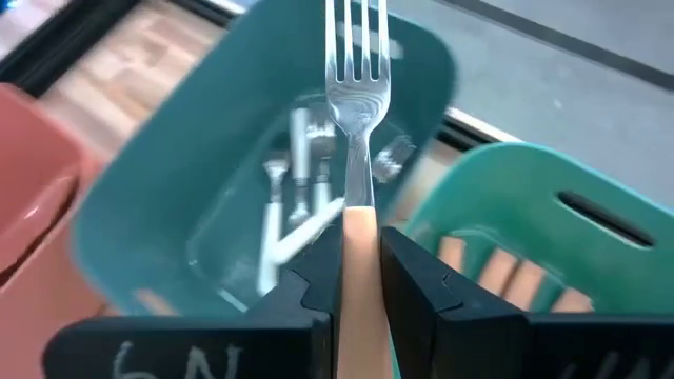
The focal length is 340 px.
Estimate the distance from the camera to the silver-tined fork at (354,125). Give it in mm.
121

Is the point at (550,75) less than 700 mm away from where the picture was taken? Yes or no?
no

Depth estimate for the point at (602,67), please. Give it in mm.
1311

Looking at this photo, what's the depth of the point at (441,286) (mm)?
69

Checking: how far is the silver-tined fork at (354,125) from the point at (385,290) (mm)?
57

Find the real distance, not the image one, between the point at (539,362) and the point at (100,262). Give it in mm.
267

